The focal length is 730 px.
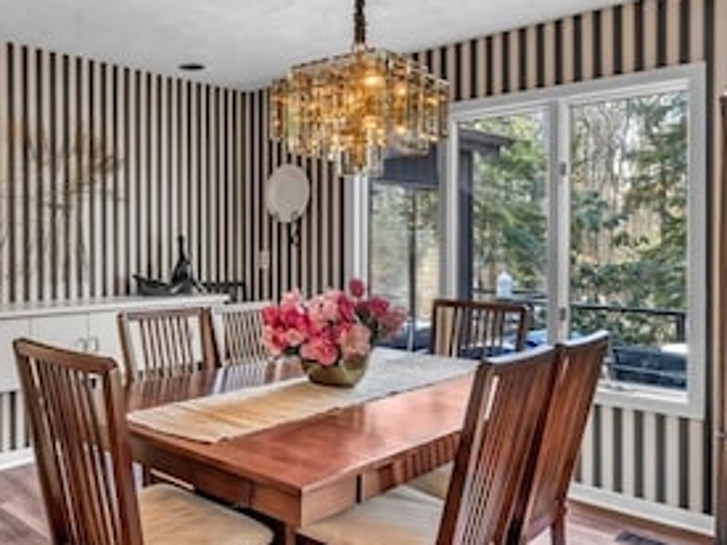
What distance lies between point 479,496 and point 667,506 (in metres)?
2.13

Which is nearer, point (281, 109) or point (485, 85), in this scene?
point (281, 109)

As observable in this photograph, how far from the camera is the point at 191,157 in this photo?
505 centimetres

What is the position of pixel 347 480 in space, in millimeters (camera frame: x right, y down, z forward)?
(-62, 533, 1952)

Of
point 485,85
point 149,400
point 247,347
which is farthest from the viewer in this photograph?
point 485,85

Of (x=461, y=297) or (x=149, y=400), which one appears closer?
(x=149, y=400)

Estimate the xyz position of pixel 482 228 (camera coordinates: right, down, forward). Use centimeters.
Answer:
(63, -26, 446)

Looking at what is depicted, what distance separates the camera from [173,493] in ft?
7.53

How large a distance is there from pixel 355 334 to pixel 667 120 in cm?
211

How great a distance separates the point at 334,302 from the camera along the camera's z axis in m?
2.64

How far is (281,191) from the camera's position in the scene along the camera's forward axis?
207 inches

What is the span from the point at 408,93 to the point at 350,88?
0.73 feet

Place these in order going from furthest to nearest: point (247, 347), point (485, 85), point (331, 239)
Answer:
point (331, 239), point (485, 85), point (247, 347)

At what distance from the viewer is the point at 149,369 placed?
3.09 metres

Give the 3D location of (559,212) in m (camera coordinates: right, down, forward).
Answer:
(0.96, -0.32, 4.15)

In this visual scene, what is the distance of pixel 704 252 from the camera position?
373cm

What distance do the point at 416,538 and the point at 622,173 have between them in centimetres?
250

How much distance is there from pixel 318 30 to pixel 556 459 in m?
2.49

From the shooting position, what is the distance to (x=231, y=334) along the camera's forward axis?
3.48 m

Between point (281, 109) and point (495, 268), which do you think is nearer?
point (281, 109)

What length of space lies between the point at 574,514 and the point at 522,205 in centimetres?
160

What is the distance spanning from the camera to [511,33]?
4.20 metres

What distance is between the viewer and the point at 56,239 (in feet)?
13.6
